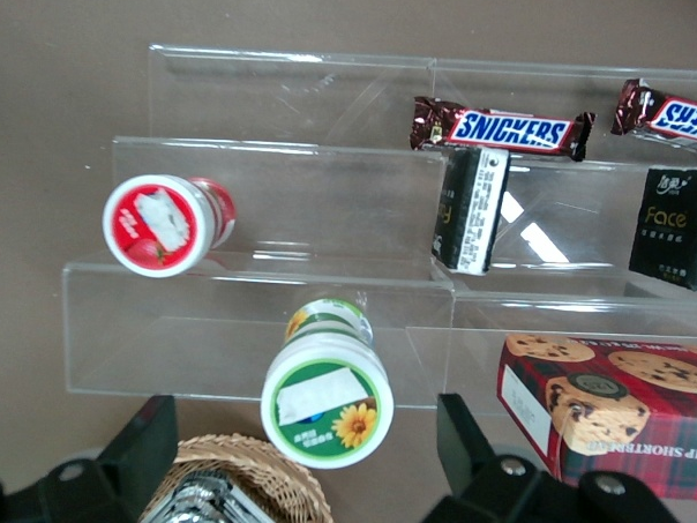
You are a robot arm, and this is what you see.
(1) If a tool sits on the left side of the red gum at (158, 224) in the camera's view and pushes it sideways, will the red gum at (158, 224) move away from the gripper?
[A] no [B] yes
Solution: A
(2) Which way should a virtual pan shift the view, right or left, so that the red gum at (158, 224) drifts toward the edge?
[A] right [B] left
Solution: A
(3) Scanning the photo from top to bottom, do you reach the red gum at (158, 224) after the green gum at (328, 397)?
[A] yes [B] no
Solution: B
